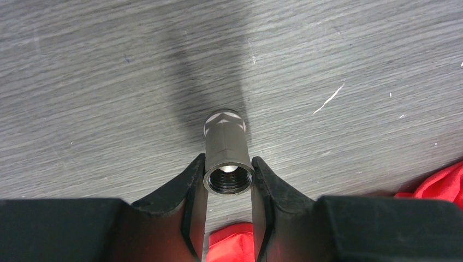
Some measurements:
- How wide is the grey fitting from the gripper's point of view? I need it in metres. A rough figure will do.
= 0.02
- Measure how far the red cloth at pixel [441, 188] and the grey fitting at pixel [229, 176] are from each other. I need it in metres. A rough figure will do.
= 0.20
- Which has the lower depth value, the grey fitting or the red cloth at pixel [441, 188]?
= grey fitting
